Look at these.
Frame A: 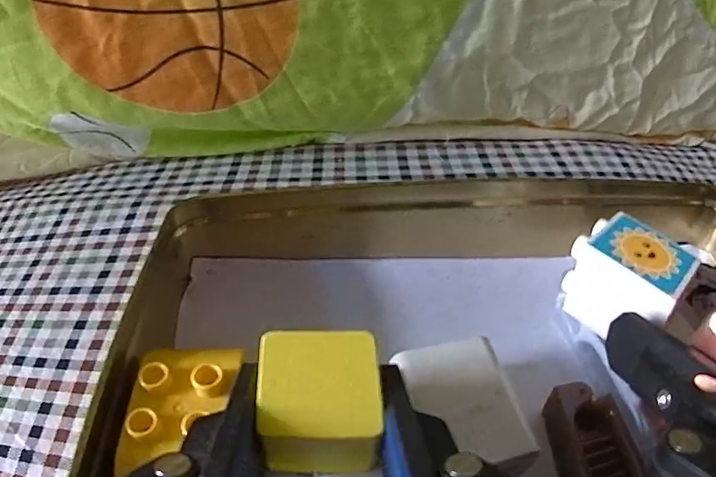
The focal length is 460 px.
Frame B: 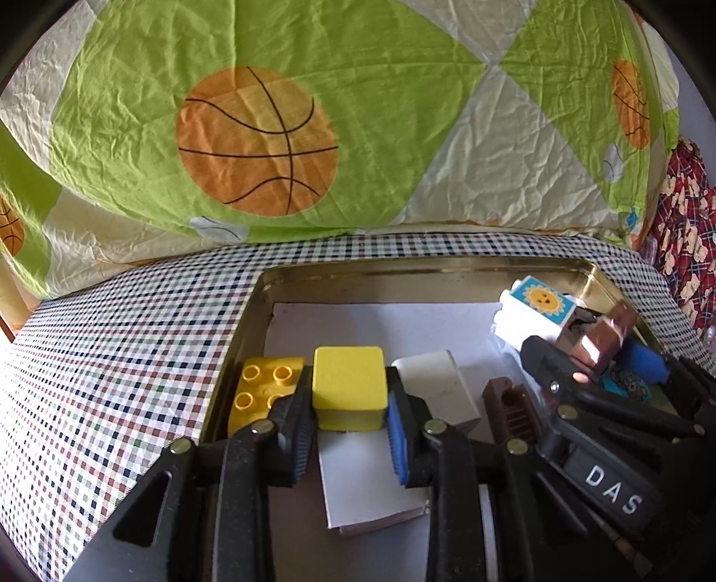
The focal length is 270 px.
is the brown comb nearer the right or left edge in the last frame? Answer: right
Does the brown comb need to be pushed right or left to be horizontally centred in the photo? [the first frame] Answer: left
